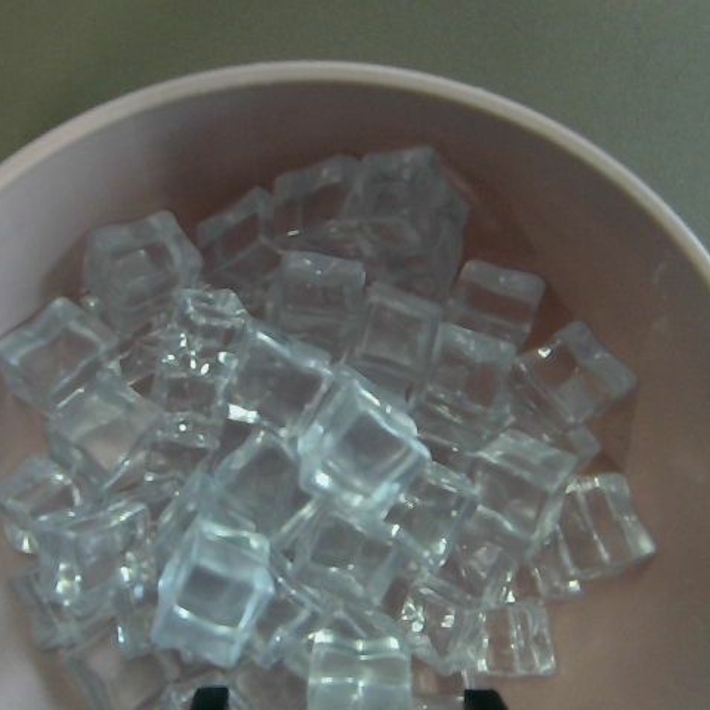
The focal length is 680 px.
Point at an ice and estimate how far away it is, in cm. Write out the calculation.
Position in the image: (56, 351)
Edges: (12, 391), (89, 315)
Size in the image = √((89 − 12)² + (391 − 315)²) = 108 px
Physical size ≈ 2.9 cm
Depth = focal length × physical size / size in the image = 680 × 2.9 / 108 = 18.3 cm
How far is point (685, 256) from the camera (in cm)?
13.3
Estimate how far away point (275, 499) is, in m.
0.18
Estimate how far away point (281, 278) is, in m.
0.18
